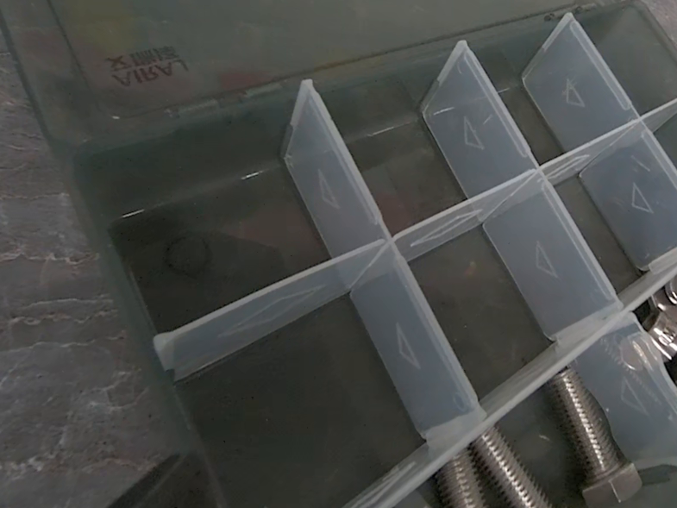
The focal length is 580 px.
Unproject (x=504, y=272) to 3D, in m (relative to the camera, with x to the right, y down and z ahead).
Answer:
(0.080, 0.008, 0.268)

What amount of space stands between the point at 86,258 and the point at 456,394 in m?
0.139

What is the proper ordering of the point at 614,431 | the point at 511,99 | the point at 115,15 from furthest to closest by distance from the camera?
the point at 511,99
the point at 115,15
the point at 614,431

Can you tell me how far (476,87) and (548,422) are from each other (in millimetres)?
139

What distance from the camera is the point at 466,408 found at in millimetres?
191

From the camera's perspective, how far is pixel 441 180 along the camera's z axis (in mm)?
278

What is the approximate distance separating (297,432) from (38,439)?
0.252 ft

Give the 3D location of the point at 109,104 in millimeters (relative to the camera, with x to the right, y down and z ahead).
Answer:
(-80, -53, 235)

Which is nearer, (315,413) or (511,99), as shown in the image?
(315,413)

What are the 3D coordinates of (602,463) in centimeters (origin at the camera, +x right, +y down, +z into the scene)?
(10.7, 7.9, 22.8)

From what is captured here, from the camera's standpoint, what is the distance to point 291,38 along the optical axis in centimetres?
28.9

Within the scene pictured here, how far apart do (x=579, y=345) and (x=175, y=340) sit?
0.430ft

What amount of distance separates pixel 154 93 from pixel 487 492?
19.1 cm

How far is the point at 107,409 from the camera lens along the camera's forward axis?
224 millimetres

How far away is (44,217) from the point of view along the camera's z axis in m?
0.240

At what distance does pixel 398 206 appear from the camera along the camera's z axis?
268 mm

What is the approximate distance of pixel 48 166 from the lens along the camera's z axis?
246mm

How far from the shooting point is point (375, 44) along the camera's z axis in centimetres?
30.0

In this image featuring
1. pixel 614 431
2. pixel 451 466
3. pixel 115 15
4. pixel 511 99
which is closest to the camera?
pixel 451 466

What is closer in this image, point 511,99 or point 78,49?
point 78,49

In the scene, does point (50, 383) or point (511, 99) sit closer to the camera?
point (50, 383)

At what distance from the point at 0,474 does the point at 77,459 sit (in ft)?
0.061

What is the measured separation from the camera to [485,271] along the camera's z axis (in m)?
0.267
